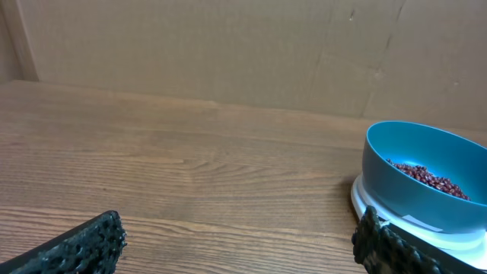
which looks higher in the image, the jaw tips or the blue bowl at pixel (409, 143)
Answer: The blue bowl at pixel (409, 143).
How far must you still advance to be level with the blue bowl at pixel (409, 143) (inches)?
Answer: 10.0
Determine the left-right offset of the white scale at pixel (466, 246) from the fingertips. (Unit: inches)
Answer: right: 9.5
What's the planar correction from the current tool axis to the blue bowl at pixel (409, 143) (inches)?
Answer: right: 9.7, then down: 3.8
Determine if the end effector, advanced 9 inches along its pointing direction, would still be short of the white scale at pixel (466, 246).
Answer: No.
